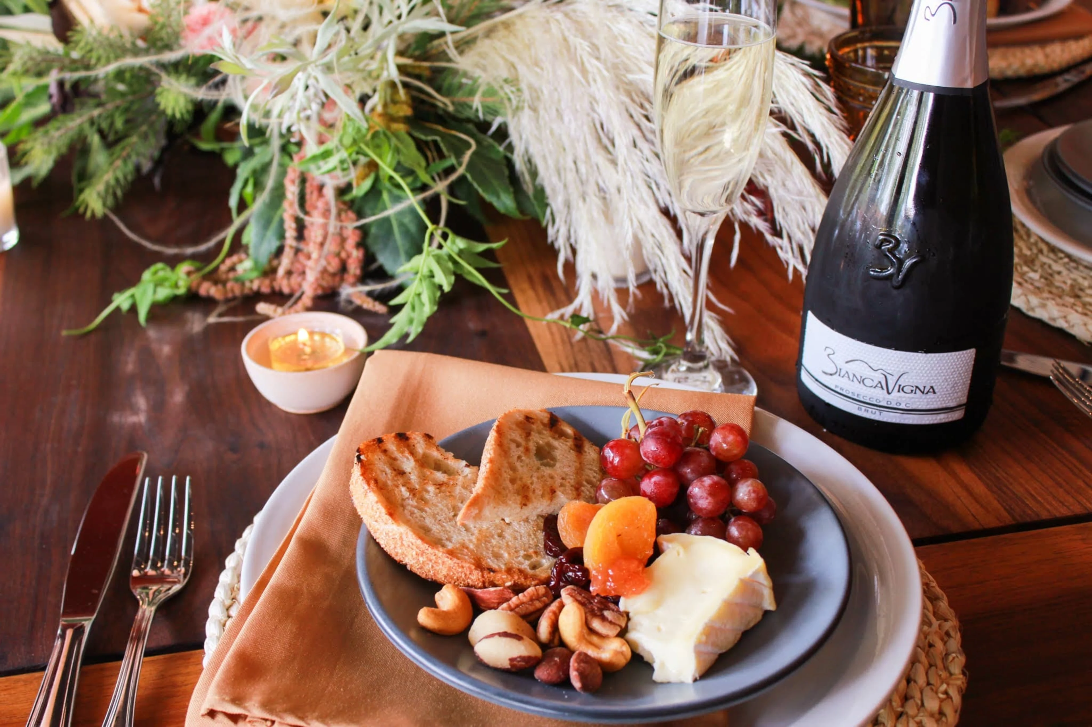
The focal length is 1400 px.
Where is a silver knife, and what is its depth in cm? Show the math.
Location: (88, 587)
Edge pixels: (44, 725), (129, 454)
Apparent size = √((129 − 44)² + (725 − 454)²) = 284 px
Actual size ≈ 13.7 cm
Distance = focal length × actual size ÷ apparent size = 1400 × 13.7 ÷ 284 = 67.5 cm
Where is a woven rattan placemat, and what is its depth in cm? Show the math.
Location: (903, 708)
Edge pixels: (215, 594), (963, 670)
Apparent size = √((963 − 215)² + (670 − 594)²) = 752 px
Actual size ≈ 32.4 cm
Distance = focal length × actual size ÷ apparent size = 1400 × 32.4 ÷ 752 = 60.3 cm
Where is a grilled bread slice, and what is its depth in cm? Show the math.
Location: (430, 513)
Edge pixels: (356, 456), (537, 583)
Apparent size = √((537 − 356)² + (583 − 456)²) = 221 px
Actual size ≈ 10.1 cm
Distance = focal length × actual size ÷ apparent size = 1400 × 10.1 ÷ 221 = 64.0 cm
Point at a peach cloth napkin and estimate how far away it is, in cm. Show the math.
Location: (317, 574)
Edge pixels: (242, 723), (535, 374)
Apparent size = √((535 − 242)² + (723 − 374)²) = 456 px
Actual size ≈ 20.0 cm
Distance = focal length × actual size ÷ apparent size = 1400 × 20.0 ÷ 456 = 61.4 cm
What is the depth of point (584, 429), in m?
0.709
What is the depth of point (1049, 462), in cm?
75.5
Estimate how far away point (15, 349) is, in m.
0.903
